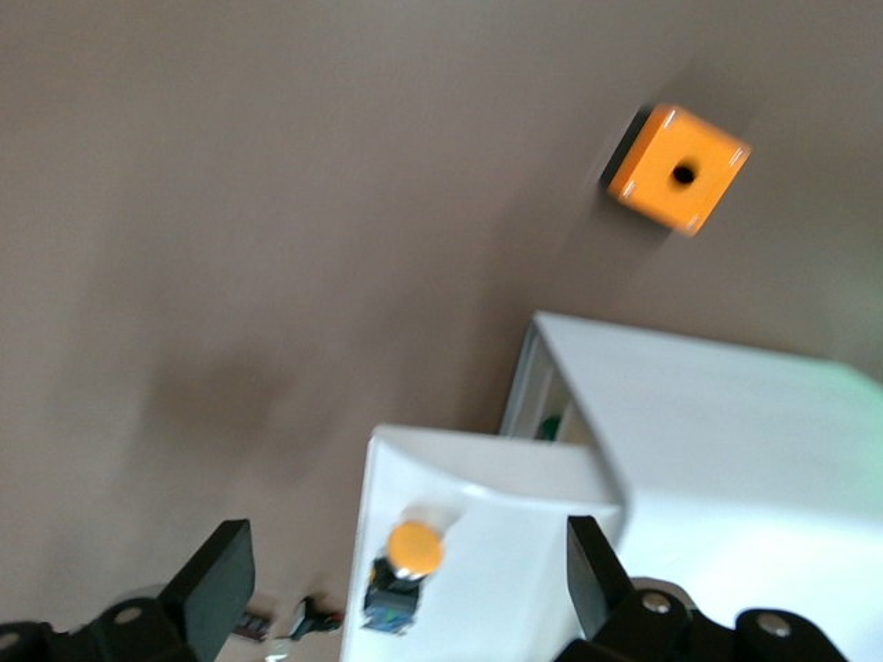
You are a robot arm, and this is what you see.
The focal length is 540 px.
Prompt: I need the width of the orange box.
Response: 8.4 centimetres.

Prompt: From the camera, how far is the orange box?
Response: 42.9 centimetres.

